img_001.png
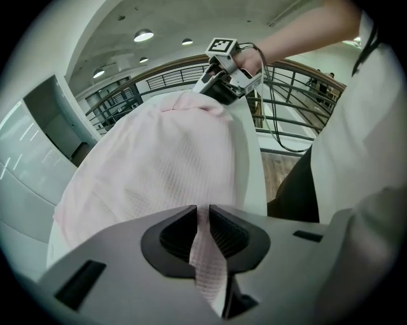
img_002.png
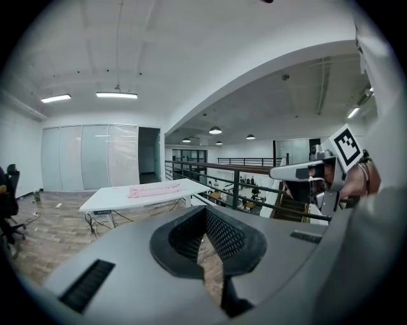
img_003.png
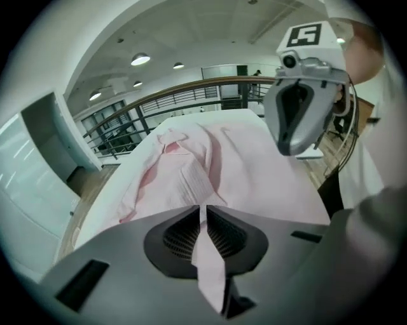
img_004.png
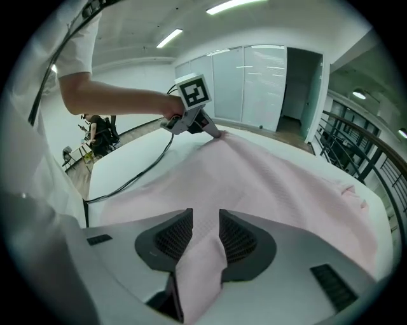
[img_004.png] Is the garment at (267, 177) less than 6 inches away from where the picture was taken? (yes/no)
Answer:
No.
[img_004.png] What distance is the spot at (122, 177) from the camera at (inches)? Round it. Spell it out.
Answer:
Ten inches.
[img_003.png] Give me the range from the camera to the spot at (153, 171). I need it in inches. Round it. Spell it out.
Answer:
Ten inches.
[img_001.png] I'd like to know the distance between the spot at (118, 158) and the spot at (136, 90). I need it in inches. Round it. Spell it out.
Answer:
Fifty-one inches.
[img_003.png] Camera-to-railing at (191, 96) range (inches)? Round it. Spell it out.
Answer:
Two hundred twenty-five inches.
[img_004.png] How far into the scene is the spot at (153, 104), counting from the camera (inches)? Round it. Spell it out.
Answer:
Seven inches.
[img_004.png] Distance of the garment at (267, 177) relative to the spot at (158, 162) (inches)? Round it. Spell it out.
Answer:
Twelve inches.
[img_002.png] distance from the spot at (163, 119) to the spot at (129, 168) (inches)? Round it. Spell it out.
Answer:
Seventy-seven inches.
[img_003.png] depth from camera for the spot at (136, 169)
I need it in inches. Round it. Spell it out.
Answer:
Ten inches.
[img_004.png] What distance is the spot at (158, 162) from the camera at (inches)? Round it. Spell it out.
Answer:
Eleven inches.
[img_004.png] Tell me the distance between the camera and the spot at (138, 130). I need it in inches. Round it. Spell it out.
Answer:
One hundred thirty inches.
